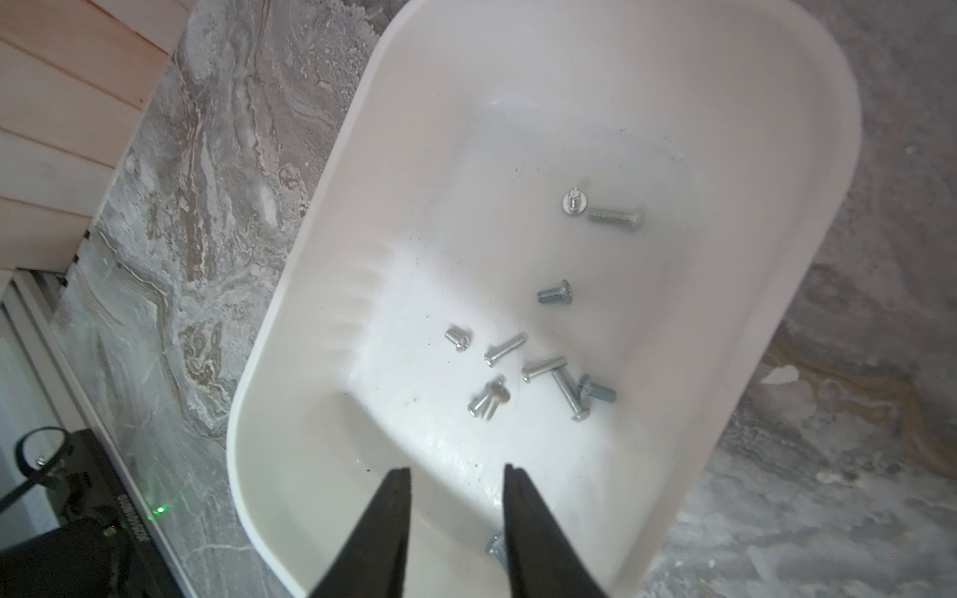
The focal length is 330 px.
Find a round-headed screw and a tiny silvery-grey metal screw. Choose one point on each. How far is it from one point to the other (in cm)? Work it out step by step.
Round-headed screw: pixel (533, 370), depth: about 16.8 cm
Tiny silvery-grey metal screw: pixel (496, 352), depth: about 17.6 cm
Difference across the image: about 1.9 cm
Depth difference = 17.6 - 16.8 = 0.8 cm
Total distance = sqrt(difference across the image^2 + depth difference^2) = sqrt(1.9^2 + 0.8^2) = 2.1 cm
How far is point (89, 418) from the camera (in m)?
0.299
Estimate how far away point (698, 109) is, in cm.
15.0
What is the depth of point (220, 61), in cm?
27.5
